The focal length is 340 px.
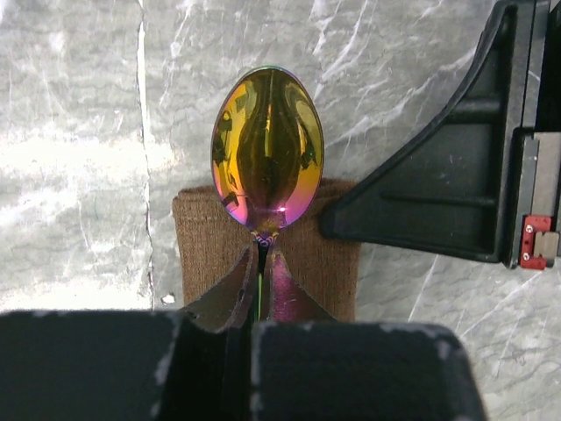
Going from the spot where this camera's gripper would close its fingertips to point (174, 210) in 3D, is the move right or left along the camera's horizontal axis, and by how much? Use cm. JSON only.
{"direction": "left", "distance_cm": 4.3}

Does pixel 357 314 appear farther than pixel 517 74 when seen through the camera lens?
Yes

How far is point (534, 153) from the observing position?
0.121 m

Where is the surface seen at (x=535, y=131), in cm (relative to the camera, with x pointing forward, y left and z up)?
(13.0, -9.8, 3.1)

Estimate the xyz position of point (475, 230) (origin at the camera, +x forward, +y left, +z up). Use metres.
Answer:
(0.144, -0.083, -0.007)

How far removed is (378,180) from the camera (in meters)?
0.156

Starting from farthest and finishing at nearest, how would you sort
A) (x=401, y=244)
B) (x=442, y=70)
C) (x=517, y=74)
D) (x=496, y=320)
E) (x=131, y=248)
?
(x=496, y=320) > (x=442, y=70) > (x=131, y=248) > (x=401, y=244) > (x=517, y=74)

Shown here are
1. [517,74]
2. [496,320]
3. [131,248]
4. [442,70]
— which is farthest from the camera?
[496,320]

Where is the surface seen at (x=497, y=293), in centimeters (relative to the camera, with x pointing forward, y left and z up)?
(21.9, -14.1, -5.2)

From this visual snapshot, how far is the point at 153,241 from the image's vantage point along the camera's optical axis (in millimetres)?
177

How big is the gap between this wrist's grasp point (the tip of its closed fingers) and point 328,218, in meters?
0.036

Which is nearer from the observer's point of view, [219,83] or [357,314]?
[219,83]

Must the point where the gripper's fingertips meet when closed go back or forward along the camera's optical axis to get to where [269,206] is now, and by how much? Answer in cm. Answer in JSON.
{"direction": "back", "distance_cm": 2.3}

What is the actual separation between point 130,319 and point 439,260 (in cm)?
21.0

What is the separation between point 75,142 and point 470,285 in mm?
239

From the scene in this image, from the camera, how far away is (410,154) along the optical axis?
0.151m

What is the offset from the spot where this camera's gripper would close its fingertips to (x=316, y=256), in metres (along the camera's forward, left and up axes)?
(0.025, -0.025, -0.004)

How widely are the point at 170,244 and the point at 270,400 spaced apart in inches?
6.28

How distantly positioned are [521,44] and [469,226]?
2.80 inches

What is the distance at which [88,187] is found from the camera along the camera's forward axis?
0.554 feet

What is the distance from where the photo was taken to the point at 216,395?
0.186ft

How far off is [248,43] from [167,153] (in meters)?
0.071

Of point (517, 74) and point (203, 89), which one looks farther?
point (203, 89)

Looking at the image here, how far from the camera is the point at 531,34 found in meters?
0.123

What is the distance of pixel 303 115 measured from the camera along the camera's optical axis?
0.119m

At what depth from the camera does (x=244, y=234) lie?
0.158 m

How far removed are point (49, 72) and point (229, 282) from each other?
143 millimetres
